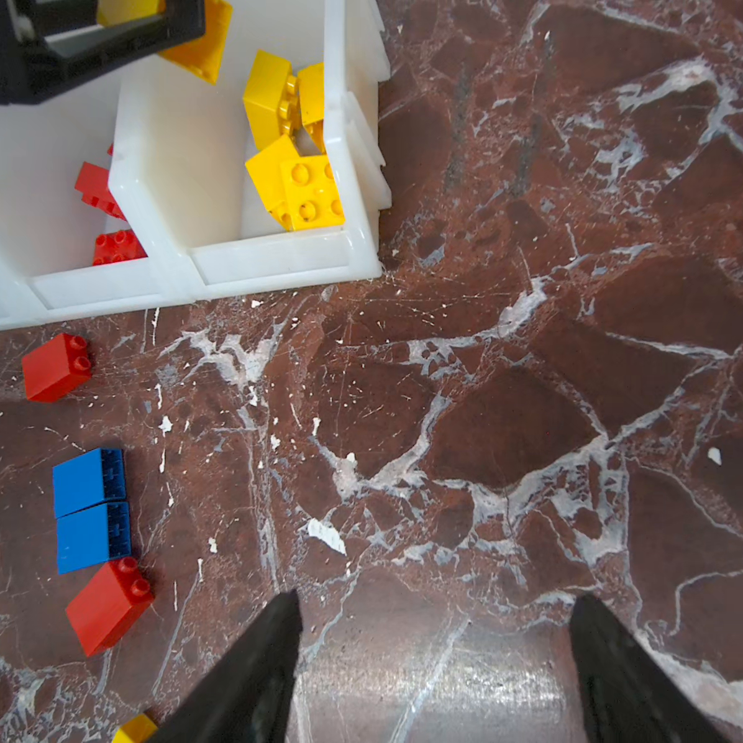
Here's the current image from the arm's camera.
[request] If the blue brick at x=91, y=532 were shoved straight away from the yellow lego at x=273, y=97, which way would it slide in the camera's view, right or left?
[reply] left
[request] Starting above the blue lego at x=91, y=477, does the gripper need to move left in the image to reach the yellow lego at x=273, y=97?
[reply] no
[request] If the red lego at x=115, y=596 were pushed a little toward the right edge of the frame, would it get farther from the centre?
[reply] no
